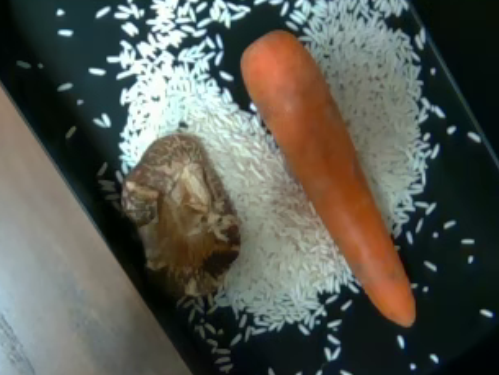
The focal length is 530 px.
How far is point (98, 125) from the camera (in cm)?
22.5
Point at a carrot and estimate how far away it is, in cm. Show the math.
Pixel: (287, 82)
Edge pixels: (260, 38), (414, 319)
Size in pixels = √((414 - 260)² + (319 - 38)²) = 320 px
Real size ≈ 13.6 cm
Distance from the camera = focal length · real size / size in pixels = 530 · 13.6 / 320 = 22.5 cm
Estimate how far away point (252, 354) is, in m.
0.240
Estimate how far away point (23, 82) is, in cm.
22.1
